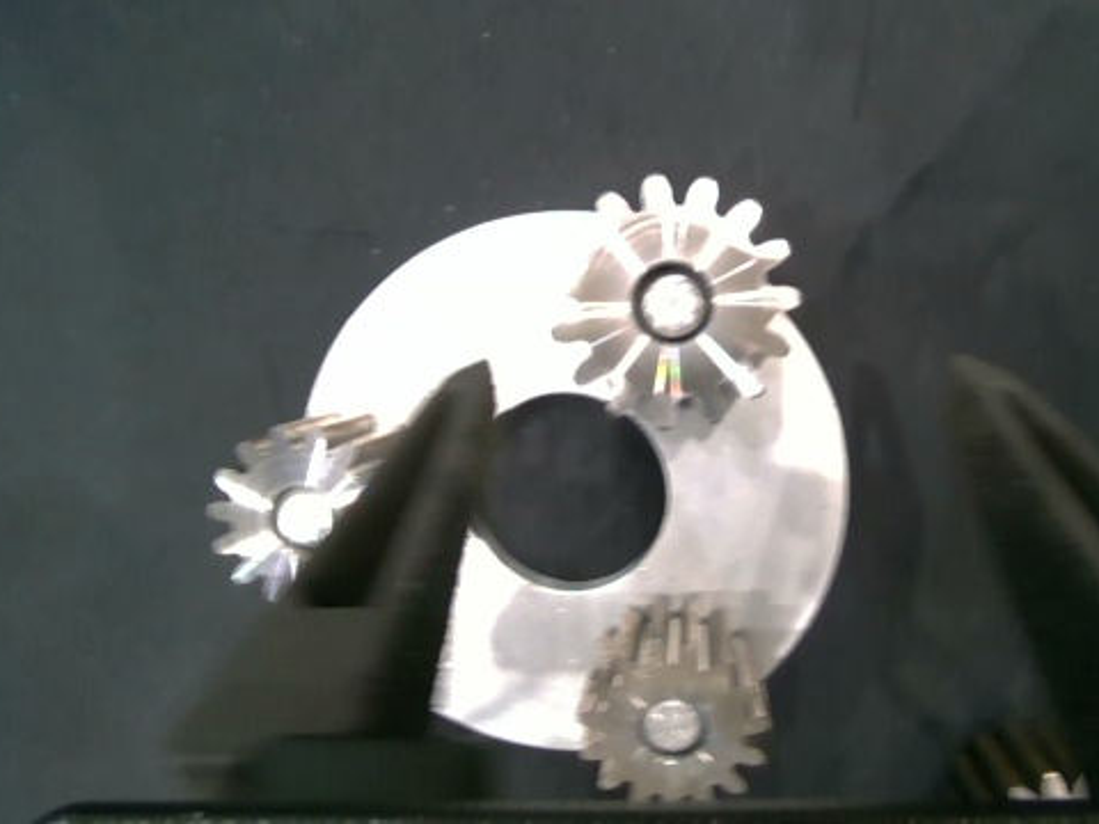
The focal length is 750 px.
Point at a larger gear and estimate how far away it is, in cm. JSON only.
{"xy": [674, 729], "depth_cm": 15.3}
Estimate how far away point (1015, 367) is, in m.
0.180
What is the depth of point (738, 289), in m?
0.131
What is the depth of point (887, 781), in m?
0.196
